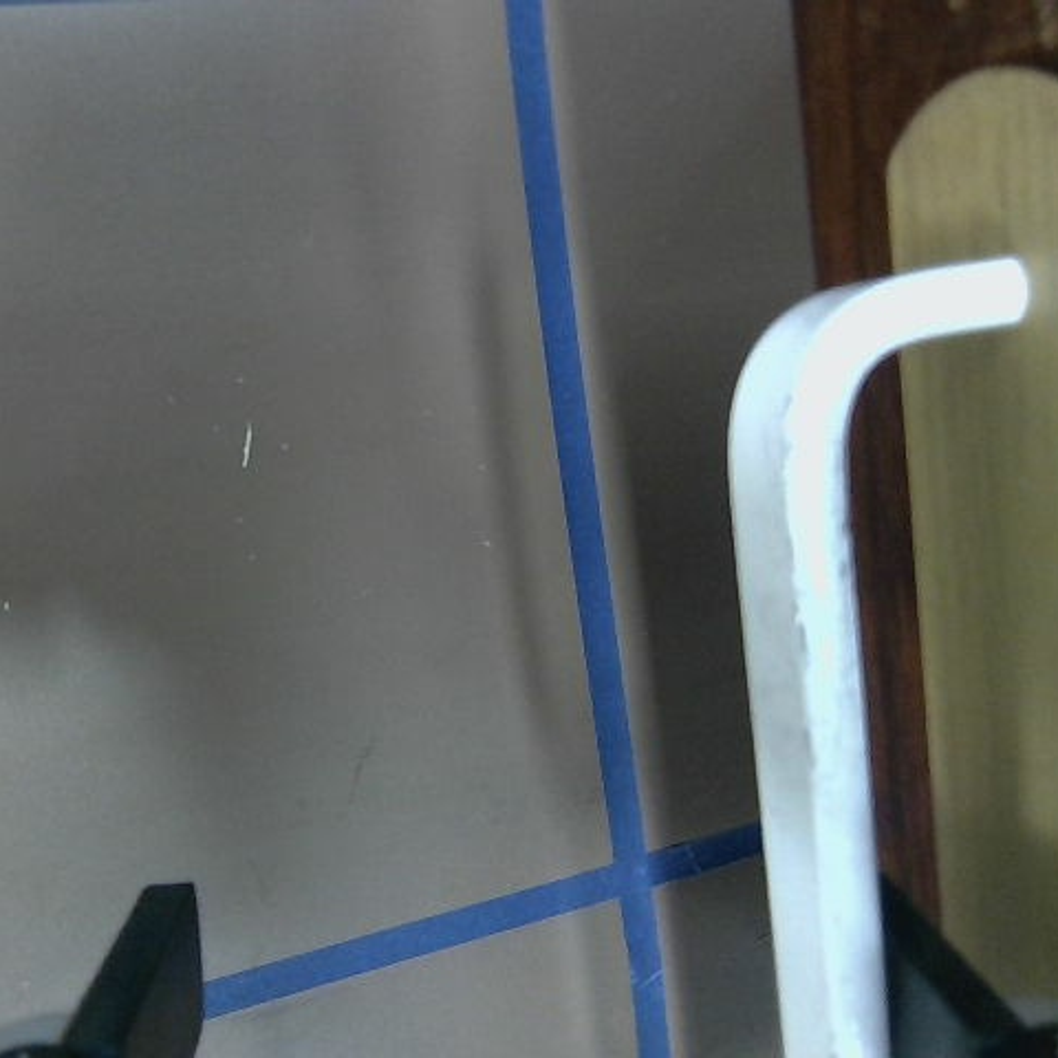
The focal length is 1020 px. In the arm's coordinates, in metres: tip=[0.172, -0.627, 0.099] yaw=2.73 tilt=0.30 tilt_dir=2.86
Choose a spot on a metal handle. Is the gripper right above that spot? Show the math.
Metal handle: at (794, 662)
Going straight down, the gripper lands at: (359, 735)
Offset right in the picture ≈ 0.023 m
Offset up in the picture ≈ 0.044 m
Picture right, in the arm's axes = (cos(yaw), sin(yaw)) = (cos(2.73), sin(2.73)) = (-0.916, 0.400)
Picture up, in the arm's axes = (-sin(yaw), cos(yaw)) = (-0.400, -0.916)
Move = offset right * picture right + offset up * picture up = 0.023 * (-0.916, 0.400) + 0.044 * (-0.400, -0.916) = (-0.039, -0.031) m
Target = tip + move = (0.172, -0.627) + (-0.039, -0.031) = (0.133, -0.658) m
Length of the move = sqrt((-0.039)^2 + (-0.031)^2) = 0.050 m
Lined up (within 0.02 m)? 0.050 >= 0.02, so no
